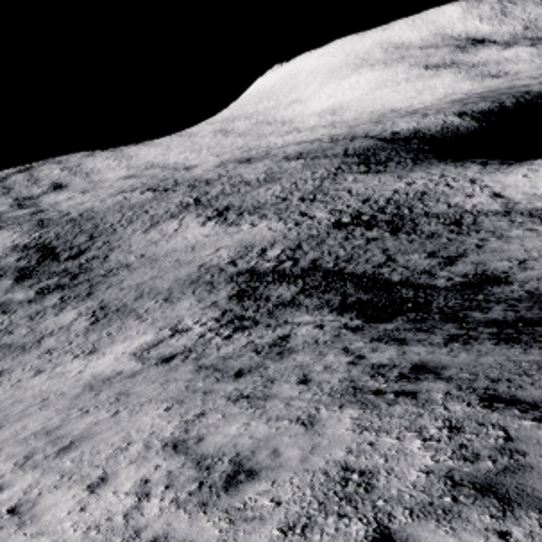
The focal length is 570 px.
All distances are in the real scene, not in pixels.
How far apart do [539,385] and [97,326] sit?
21.3 m

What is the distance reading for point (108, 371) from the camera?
1643cm

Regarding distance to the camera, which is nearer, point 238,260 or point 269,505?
point 269,505

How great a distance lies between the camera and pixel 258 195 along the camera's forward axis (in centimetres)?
6484

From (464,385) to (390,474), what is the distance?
9.31 ft

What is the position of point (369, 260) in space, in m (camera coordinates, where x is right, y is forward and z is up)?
(4.91, 31.53, 0.71)

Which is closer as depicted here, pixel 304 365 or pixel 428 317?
pixel 304 365

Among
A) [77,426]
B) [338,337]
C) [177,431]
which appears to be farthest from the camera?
[338,337]

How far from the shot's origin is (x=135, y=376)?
15055 millimetres

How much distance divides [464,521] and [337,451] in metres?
1.99

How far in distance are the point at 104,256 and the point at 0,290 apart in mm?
9932

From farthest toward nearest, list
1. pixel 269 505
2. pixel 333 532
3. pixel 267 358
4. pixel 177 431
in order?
pixel 267 358 → pixel 177 431 → pixel 269 505 → pixel 333 532

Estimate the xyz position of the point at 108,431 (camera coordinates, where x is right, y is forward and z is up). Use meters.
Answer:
(-2.81, 9.81, -2.71)

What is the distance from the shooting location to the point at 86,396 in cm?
1370

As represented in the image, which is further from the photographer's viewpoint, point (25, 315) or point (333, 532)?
point (25, 315)

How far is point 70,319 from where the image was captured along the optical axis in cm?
2847

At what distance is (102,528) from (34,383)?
12.7m

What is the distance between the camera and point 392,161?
71695 mm

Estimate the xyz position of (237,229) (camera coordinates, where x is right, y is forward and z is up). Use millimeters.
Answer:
(-3165, 49572, 3636)

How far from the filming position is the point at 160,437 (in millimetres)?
8657

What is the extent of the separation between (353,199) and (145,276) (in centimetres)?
2250

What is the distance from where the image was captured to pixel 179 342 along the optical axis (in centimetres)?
1915

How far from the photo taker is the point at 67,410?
12502mm
